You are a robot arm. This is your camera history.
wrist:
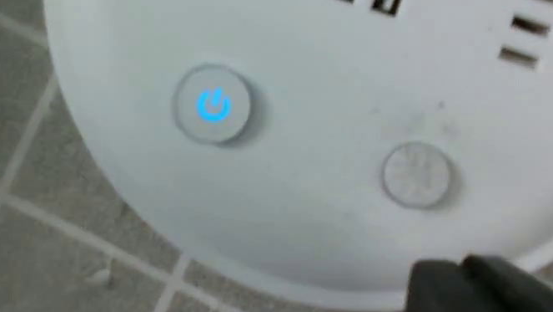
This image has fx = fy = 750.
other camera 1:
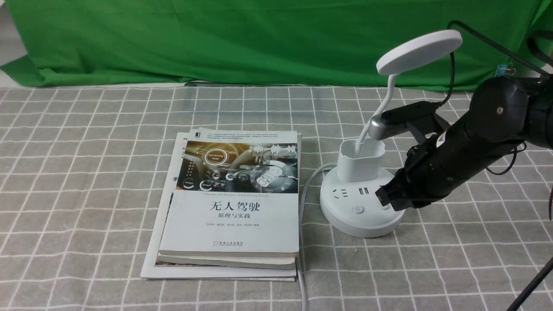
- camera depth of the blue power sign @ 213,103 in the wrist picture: 14.9 centimeters
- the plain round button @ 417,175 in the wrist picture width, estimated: 1.5 centimeters
